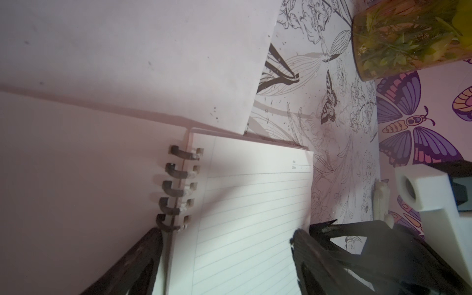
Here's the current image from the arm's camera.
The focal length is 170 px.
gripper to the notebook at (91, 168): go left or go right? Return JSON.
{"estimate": "left"}
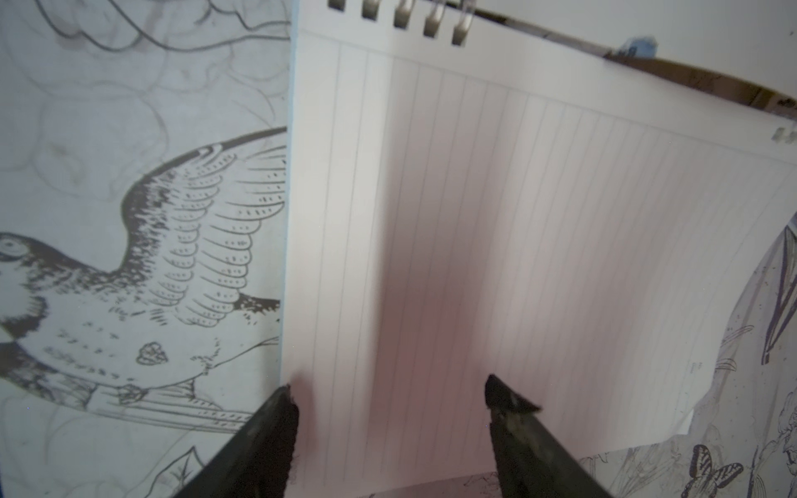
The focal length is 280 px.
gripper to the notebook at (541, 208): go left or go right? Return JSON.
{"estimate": "right"}
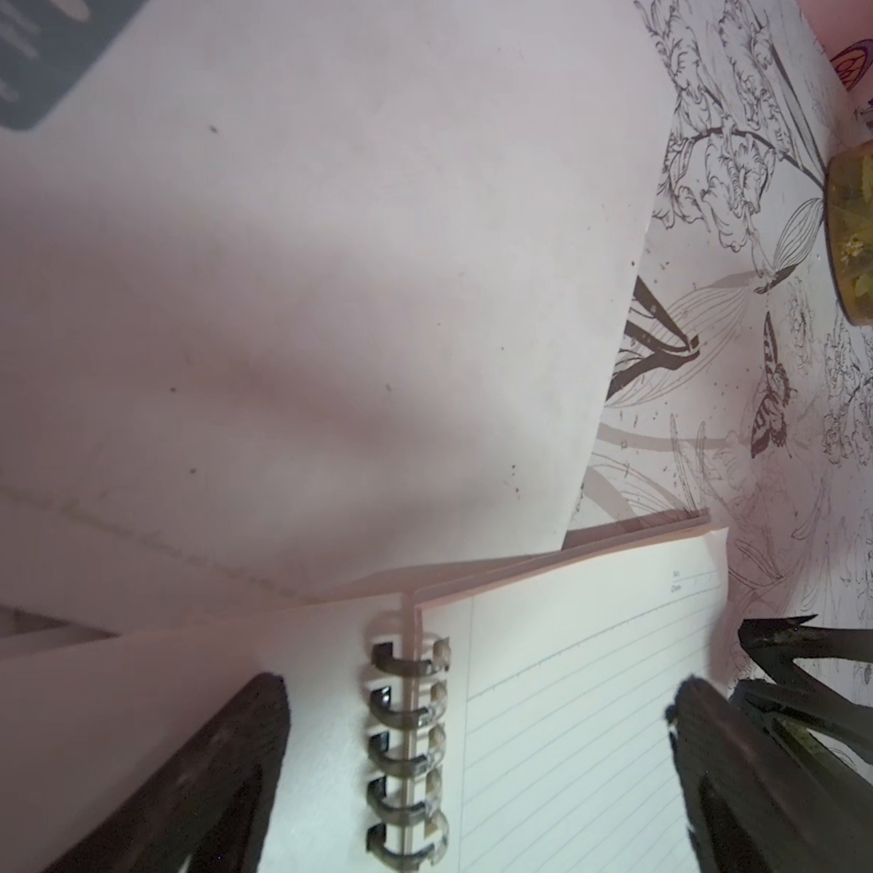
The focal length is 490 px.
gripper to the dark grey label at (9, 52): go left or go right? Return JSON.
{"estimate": "left"}
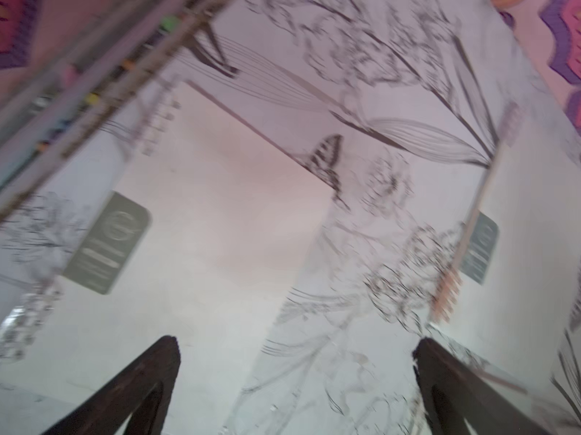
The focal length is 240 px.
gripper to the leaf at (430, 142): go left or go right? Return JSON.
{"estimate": "right"}
